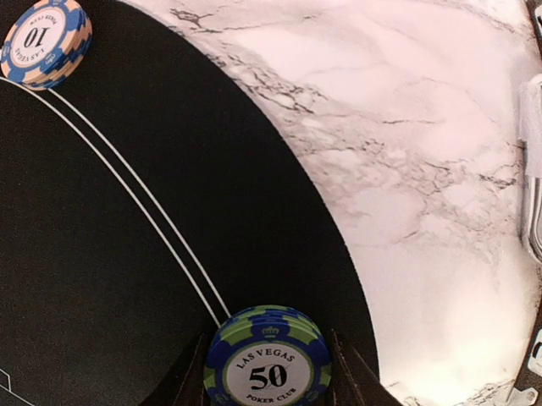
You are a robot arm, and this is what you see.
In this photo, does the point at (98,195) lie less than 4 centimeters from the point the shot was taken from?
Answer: No.
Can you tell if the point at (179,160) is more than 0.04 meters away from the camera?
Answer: Yes.
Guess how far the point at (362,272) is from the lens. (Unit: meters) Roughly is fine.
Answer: Depth: 0.10 meters.
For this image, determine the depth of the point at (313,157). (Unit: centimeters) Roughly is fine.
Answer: The depth is 10 centimeters.
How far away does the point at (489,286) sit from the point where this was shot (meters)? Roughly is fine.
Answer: 0.11 meters or so.
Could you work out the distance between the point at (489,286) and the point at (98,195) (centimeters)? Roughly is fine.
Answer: Around 17 centimeters.
